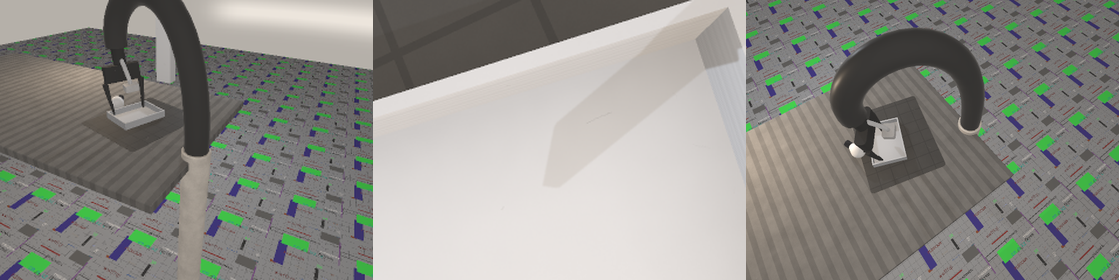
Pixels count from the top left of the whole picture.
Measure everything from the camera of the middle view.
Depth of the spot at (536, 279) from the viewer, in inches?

4.4 inches

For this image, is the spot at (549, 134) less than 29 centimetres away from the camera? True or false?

true

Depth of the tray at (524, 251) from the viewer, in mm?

114 millimetres

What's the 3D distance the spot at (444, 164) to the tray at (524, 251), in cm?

3.7 centimetres

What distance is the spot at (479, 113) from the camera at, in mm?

117 millimetres

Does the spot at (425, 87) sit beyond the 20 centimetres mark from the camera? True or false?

false

